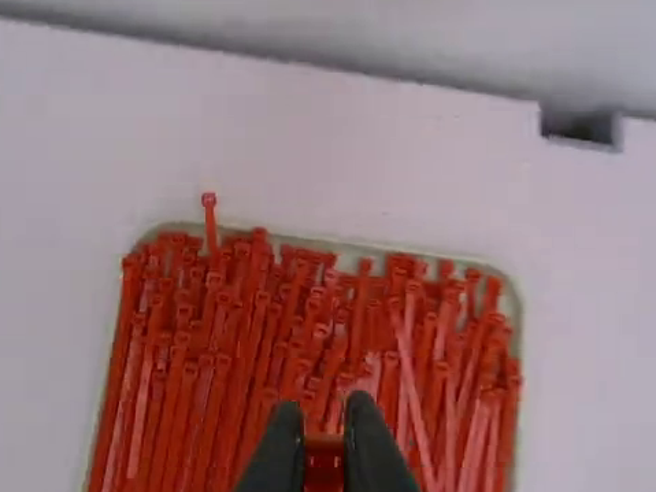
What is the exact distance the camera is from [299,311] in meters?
0.349

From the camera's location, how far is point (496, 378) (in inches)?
13.88

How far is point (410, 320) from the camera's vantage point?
348mm

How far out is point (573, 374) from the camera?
369mm

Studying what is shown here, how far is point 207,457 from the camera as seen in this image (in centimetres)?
32.1

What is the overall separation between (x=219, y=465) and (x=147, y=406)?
0.185 feet

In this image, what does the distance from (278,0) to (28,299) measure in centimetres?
25.2

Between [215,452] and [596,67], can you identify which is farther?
[596,67]

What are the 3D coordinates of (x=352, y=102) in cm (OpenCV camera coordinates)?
(1.8, -10.5, 38.7)

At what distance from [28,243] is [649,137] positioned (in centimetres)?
45.6

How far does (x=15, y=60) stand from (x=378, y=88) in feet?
0.841

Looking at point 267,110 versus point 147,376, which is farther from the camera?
point 267,110

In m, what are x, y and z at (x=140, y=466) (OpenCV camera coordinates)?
(-0.111, 0.131, 0.318)

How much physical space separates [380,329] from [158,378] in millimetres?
141

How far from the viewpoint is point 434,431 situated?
0.342 metres

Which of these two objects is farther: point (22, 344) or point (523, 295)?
point (523, 295)

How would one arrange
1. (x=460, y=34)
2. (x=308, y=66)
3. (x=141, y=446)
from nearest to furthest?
(x=141, y=446) < (x=460, y=34) < (x=308, y=66)

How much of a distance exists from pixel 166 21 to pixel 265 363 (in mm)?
254

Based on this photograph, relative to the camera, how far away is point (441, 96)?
397 mm

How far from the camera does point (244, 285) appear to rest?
0.340 m

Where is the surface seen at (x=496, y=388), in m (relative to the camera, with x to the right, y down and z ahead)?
(0.109, 0.092, 0.350)

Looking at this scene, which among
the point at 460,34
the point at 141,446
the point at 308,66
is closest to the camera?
the point at 141,446

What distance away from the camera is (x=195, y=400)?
1.069 ft
